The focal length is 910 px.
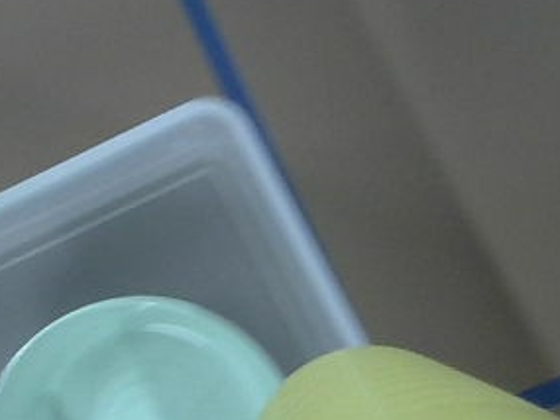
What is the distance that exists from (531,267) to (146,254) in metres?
0.161

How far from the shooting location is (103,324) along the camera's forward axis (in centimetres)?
36.7

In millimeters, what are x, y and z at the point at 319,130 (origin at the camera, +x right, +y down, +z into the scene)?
(17, -34, 393)

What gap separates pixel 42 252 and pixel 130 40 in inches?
3.91

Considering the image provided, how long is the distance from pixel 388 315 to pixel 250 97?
0.108 meters

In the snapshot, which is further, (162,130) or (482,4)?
(482,4)

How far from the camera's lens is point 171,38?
39.1cm

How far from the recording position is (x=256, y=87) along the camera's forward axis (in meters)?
0.393

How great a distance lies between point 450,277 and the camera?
39.5 centimetres

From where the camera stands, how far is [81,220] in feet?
1.273

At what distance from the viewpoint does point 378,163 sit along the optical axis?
0.394 m

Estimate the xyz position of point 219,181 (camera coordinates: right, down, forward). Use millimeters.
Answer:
(-26, -12, 390)

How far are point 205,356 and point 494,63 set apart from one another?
0.174m

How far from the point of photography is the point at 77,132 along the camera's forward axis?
1.275 ft

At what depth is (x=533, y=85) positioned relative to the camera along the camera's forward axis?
39.8 cm

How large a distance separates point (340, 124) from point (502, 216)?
0.077 meters

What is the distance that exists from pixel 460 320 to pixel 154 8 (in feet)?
0.608

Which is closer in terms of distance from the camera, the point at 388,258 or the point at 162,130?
the point at 162,130

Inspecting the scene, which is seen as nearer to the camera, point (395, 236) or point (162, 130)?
point (162, 130)

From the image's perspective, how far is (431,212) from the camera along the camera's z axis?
0.395m

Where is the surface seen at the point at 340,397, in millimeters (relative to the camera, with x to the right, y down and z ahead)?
(12, 37, 189)
